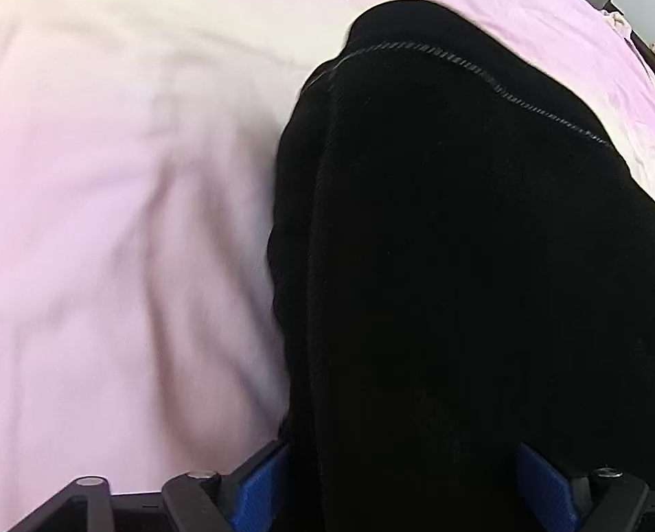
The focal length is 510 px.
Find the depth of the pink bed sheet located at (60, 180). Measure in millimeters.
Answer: Around 202 millimetres.
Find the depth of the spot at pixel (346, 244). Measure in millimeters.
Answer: Around 155 millimetres.
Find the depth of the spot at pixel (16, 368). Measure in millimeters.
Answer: Around 154 millimetres.
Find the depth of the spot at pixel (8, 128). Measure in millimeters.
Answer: Around 197 millimetres.
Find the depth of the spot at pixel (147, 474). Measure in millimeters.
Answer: Around 159 millimetres.
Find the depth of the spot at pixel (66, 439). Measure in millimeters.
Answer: Around 151 millimetres.
